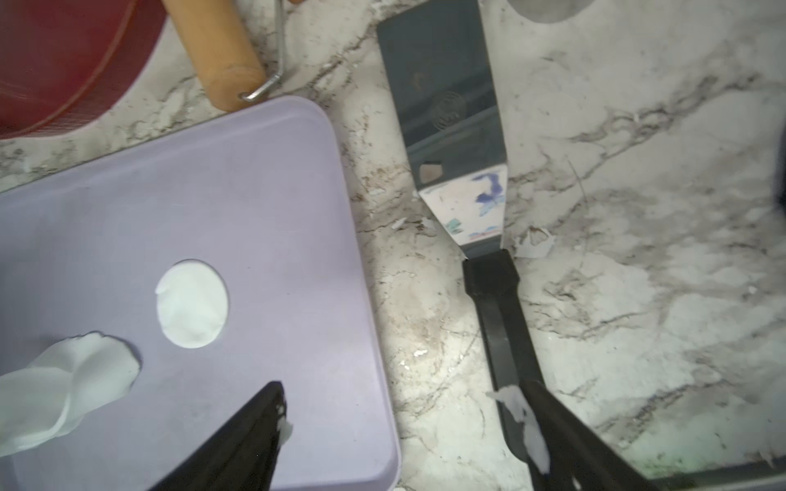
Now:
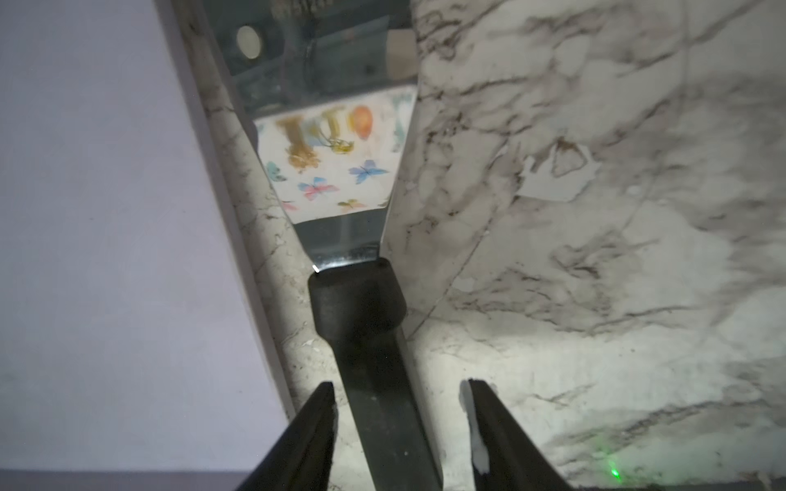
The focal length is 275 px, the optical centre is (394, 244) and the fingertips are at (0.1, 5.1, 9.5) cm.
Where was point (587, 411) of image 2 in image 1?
[601, 402]
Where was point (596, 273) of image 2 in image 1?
[573, 297]
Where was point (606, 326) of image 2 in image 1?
[591, 331]
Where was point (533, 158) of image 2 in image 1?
[519, 237]
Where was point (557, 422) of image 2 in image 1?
[582, 414]
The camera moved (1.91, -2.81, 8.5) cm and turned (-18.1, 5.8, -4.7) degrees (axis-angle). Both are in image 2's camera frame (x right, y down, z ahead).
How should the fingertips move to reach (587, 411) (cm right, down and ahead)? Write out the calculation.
In image 1: (601, 402)
Lens distortion: small
With the camera's turn undone = (601, 402) rotated by (18.1, -5.8, 4.7) degrees = (532, 308)
Disparity in y = 308 - 411 = -103 px
Pixels from centre = 308 - 244 = 64 px
Depth = (focal length * move down - pixels from centre * move ahead) / disparity = (275 * (-2.81) - 64 * 8.5) / (-103) = (-772.75 - 544) / (-103) = -1316.75 / (-103) = 12.8 cm
Right of the camera ~ 9.0 cm
Down from the camera ~ 7.3 cm
From the fingertips = (right, down, depth) - fingertips = (9.0, 7.3, 12.8) - (0.1, 5.1, 9.5) = (8.9, 2.2, 3.3) cm
Between the fingers? no
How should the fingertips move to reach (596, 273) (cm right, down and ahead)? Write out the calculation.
In image 1: (573, 297)
Lens distortion: small
With the camera's turn undone = (573, 297) rotated by (18.1, -5.8, 4.7) degrees = (532, 221)
Disparity in x = 532 - 596 = -64 px
Pixels from centre = 532 - 394 = 138 px
Depth = (focal length * move right - pixels from centre * move ahead) / disparity = (275 * 1.91 - 138 * 8.5) / (-64) = (525.25 - 1173) / (-64) = -647.75 / (-64) = 10.1 cm
Right of the camera = (x - centre x) * depth / focal length = (596 - 394) * 10.1 / 275 = 7.4 cm
Down from the camera = (y - centre y) * depth / focal length = (273 - 244) * 10.1 / 275 = 1.1 cm
From the fingertips = (right, down, depth) - fingertips = (7.4, 1.1, 10.1) - (0.1, 5.1, 9.5) = (7.3, -4.0, 0.6) cm
Between the fingers? no
